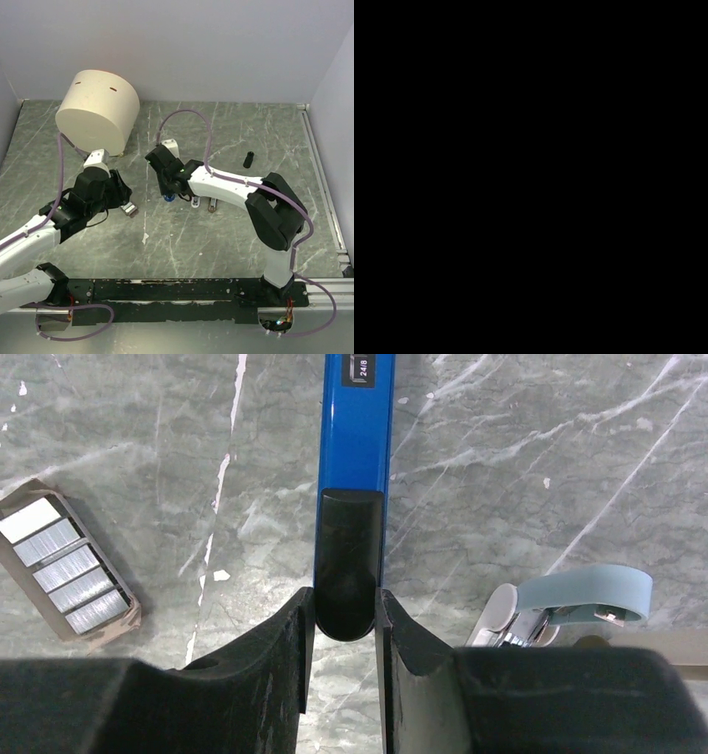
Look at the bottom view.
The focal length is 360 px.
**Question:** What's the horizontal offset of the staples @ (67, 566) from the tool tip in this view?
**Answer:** Probably 14.8 cm left.

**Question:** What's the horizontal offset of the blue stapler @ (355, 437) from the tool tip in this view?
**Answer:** Probably 0.4 cm right.

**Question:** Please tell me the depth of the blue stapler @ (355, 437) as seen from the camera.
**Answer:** Somewhere near 13.8 cm.

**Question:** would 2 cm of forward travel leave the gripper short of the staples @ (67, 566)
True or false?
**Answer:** True

